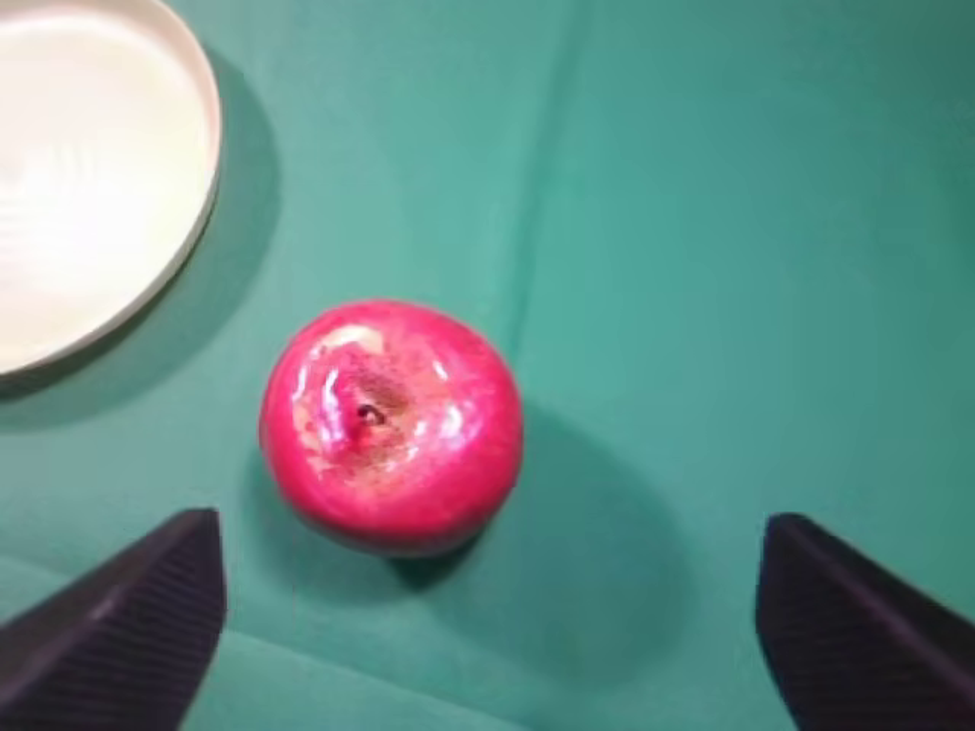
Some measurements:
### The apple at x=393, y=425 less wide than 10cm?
Yes.

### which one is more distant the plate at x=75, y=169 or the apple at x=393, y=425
The plate.

